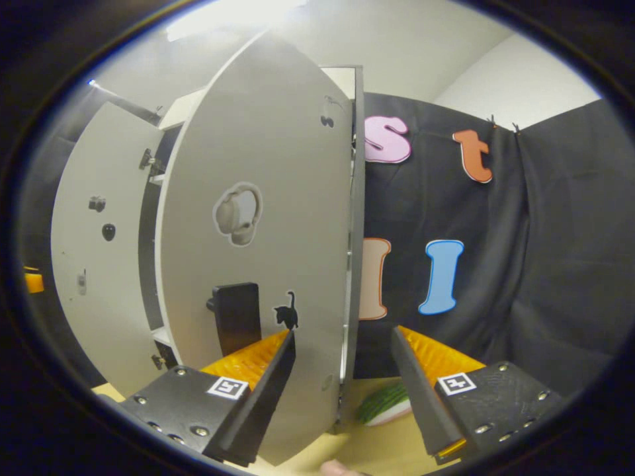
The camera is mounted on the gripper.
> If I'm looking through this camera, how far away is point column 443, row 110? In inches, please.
24.9in or so.
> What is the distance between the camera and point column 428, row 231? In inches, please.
Around 25.5in.
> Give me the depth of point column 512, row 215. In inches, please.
That's 23.1in.
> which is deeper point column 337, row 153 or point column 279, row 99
The farther one is point column 337, row 153.
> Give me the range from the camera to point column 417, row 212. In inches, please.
It's roughly 25.5in from the lens.
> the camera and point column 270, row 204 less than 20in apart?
yes
